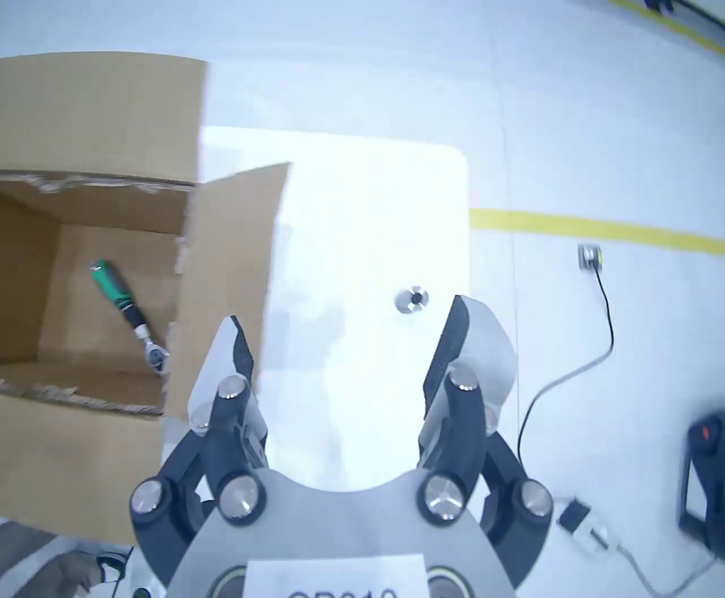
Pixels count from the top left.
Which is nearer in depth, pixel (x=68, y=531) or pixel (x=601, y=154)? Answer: pixel (x=68, y=531)
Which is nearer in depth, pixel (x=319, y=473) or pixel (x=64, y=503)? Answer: pixel (x=64, y=503)
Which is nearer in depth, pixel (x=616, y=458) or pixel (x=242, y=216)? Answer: pixel (x=242, y=216)
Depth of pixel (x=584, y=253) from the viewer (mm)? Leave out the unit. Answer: 1158
